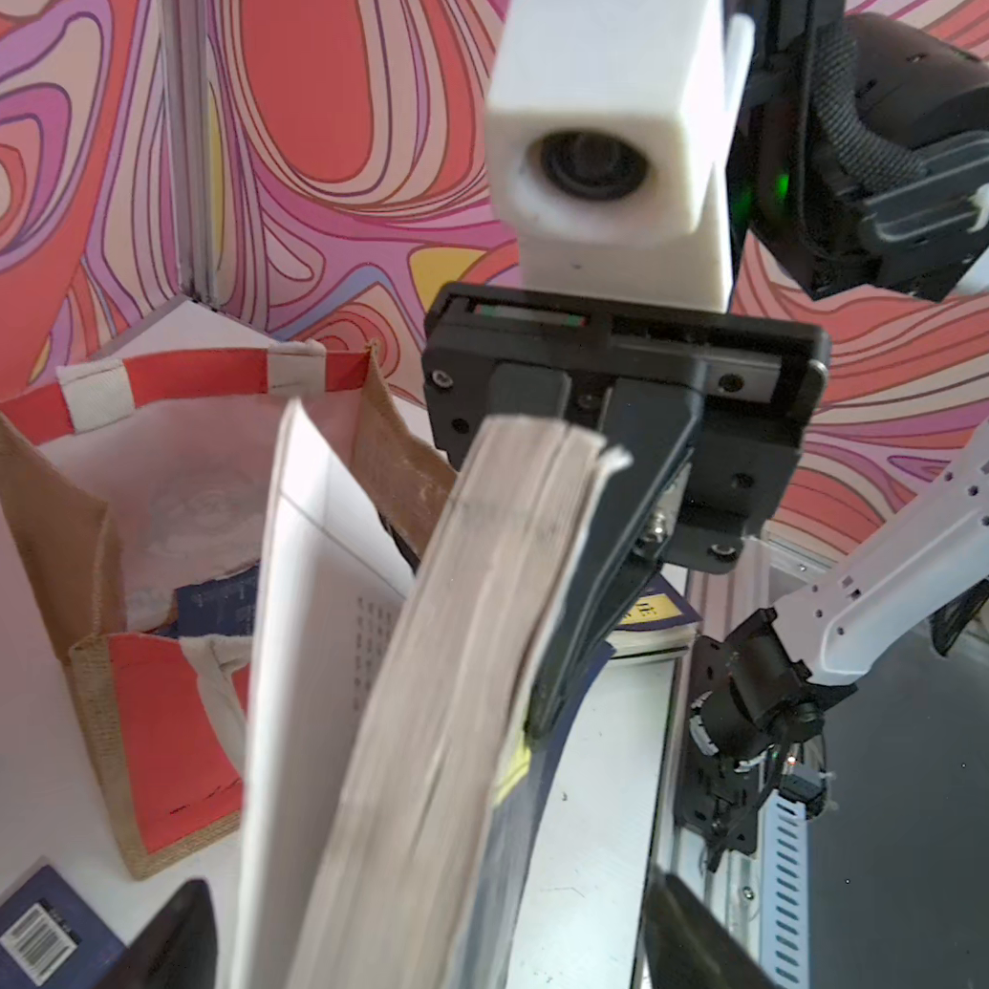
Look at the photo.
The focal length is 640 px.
Question: Must the end effector translate rightward to align with the tan bag at (114, 549)?
Answer: no

Question: How far away along the pointing direction is the tan bag at (114, 549) from the gripper fingertips? Round it.
Answer: around 0.22 m

